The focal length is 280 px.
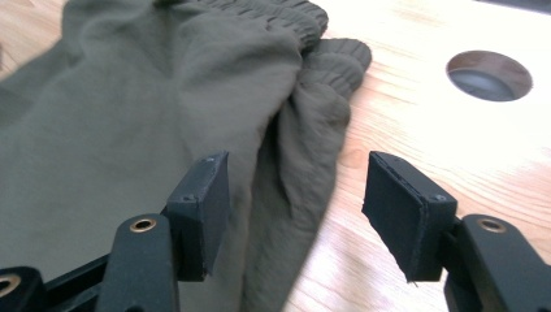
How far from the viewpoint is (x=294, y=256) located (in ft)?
0.354

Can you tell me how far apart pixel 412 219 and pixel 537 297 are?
0.088 feet

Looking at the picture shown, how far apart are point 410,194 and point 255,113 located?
7.9 centimetres

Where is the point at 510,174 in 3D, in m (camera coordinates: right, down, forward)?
(0.122, 0.010, 0.146)

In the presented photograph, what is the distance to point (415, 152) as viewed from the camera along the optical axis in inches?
6.26

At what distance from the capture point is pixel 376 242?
135 mm

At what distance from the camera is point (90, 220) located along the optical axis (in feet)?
0.462

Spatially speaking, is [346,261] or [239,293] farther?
[346,261]

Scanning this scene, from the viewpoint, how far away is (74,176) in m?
0.159

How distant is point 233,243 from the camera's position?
0.100 meters

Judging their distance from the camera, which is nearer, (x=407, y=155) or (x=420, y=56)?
(x=407, y=155)

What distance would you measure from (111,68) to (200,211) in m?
0.165

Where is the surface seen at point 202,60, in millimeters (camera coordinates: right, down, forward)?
(-41, -54, 160)

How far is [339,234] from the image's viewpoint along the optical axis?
5.49 inches

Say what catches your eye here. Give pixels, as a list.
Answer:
- elastic band (286, 17)

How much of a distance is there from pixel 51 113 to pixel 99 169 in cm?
5.6

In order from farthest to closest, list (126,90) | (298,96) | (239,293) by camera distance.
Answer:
(126,90), (298,96), (239,293)

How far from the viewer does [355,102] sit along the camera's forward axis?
0.606ft
